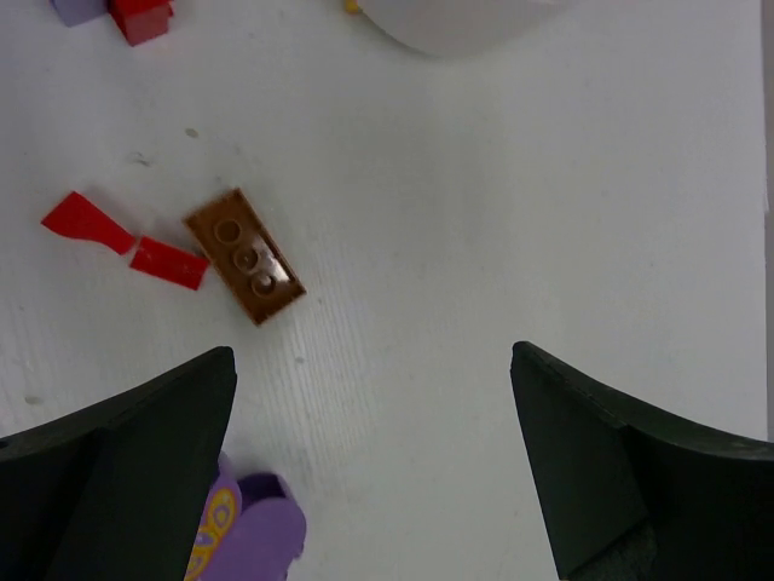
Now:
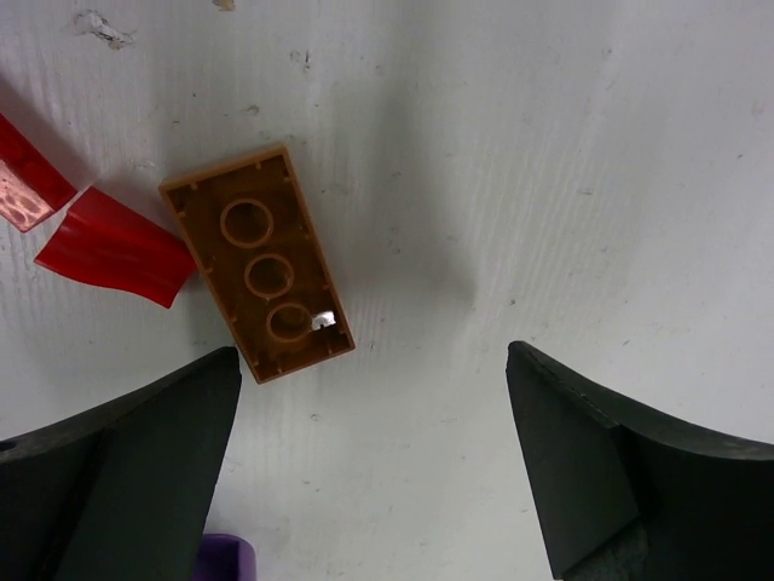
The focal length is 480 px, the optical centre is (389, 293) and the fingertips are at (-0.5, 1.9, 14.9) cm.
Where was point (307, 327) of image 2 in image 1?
[275, 286]
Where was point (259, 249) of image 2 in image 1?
[238, 245]
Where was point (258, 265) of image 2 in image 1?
[239, 254]
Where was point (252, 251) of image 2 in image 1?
[234, 246]
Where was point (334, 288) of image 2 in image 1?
[285, 258]
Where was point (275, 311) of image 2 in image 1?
[254, 280]
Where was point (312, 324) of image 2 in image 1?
[277, 284]
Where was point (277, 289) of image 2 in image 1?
[253, 266]
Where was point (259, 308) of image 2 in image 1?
[245, 279]
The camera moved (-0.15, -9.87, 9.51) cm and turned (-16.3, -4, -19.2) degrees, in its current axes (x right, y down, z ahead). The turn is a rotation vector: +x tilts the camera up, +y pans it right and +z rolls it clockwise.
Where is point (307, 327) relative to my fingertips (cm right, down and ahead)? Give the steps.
In image 1: (275, 286)
Lens distortion: small
With the camera's turn undone = (275, 286) rotated by (16.3, 4, 19.2) degrees = (337, 115)
Shift in y = 115 − 327 = -212 px
Pixels from centre = 115 − 293 = -178 px
Depth = (focal length × move down − pixels from centre × move ahead) ÷ shift = (480 × (-9.87) − (-178) × 9.51) ÷ (-212) = (-4737.6 − (-1692.78)) ÷ (-212) = -3044.82 ÷ (-212) = 14.4 cm
Right of the camera = (x − centre x) × depth ÷ focal length = (307 − 389) × 14.4 ÷ 480 = -2.5 cm
Down from the camera = (y − centre y) × depth ÷ focal length = (327 − 293) × 14.4 ÷ 480 = 1.0 cm
Offset = (right, down, depth) − fingertips = (-2.5, 1.0, 14.4) − (-0.5, 1.9, 14.9) = (-2.0, -0.9, -0.5) cm
Would closing now pinch that exact spot? maybe
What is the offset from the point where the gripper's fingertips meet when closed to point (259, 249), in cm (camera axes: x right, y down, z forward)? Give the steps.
In image 1: (238, 245)
Lens distortion: small
With the camera's turn undone = (238, 245) rotated by (16.3, 4, 19.2) degrees = (312, 57)
Shift in y = 57 − 249 = -192 px
Pixels from centre = 57 − 293 = -236 px
Depth = (focal length × move down − pixels from centre × move ahead) ÷ shift = (480 × (-9.87) − (-236) × 9.51) ÷ (-192) = (-4737.6 − (-2244.36)) ÷ (-192) = -2493.24 ÷ (-192) = 13.0 cm
Right of the camera = (x − centre x) × depth ÷ focal length = (259 − 389) × 13.0 ÷ 480 = -3.5 cm
Down from the camera = (y − centre y) × depth ÷ focal length = (249 − 293) × 13.0 ÷ 480 = -1.2 cm
Offset = (right, down, depth) − fingertips = (-3.5, -1.2, 13.0) − (-0.5, 1.9, 14.9) = (-3.0, -3.1, -1.9) cm
Would closing now pinch that exact spot? no
